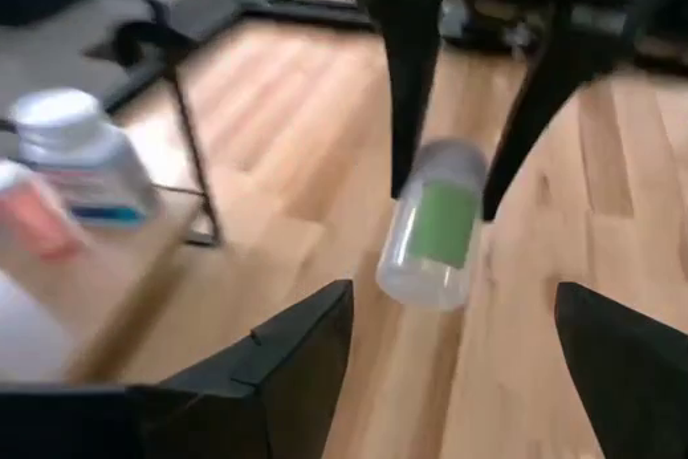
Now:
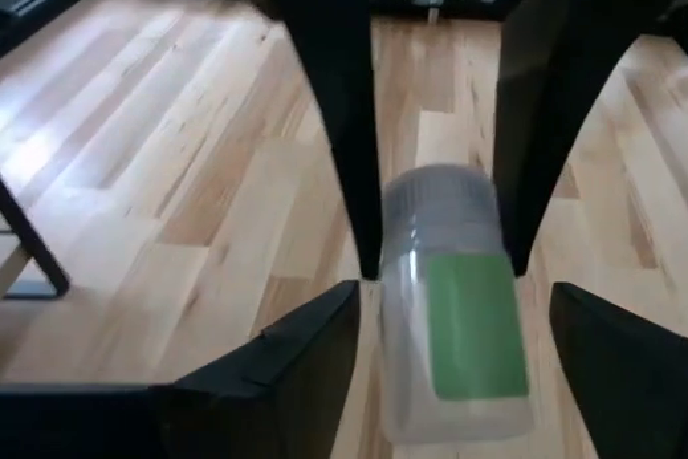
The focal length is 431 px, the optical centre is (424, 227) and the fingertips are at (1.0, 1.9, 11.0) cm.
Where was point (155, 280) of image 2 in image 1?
[280, 244]
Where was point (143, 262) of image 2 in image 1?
[271, 229]
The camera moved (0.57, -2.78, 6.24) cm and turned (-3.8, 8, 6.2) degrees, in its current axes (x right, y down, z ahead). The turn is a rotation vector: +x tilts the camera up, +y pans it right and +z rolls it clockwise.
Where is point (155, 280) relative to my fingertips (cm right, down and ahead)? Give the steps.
Same point in image 1: (280, 244)
Lens distortion: small
Without the rotation = (280, 244) rotated by (3.8, -8, -6.2) degrees = (211, 235)
Shift in x = 211 - 155 = 56 px
Pixels from centre = 211 - 424 = -213 px
Depth = (focal length * move right - pixels from centre * move ahead) / shift = (431 * 0.57 - (-213) * 6.24) / 56 = (245.67 - (-1329.12)) / 56 = 1574.79 / 56 = 28.1 cm
Right of the camera ≈ -17.7 cm
Down from the camera ≈ 3.5 cm
Offset = (right, down, depth) - fingertips = (-17.7, 3.5, 28.1) - (1.0, 1.9, 11.0) = (-18.7, 1.6, 17.1) cm
Between the fingers? no
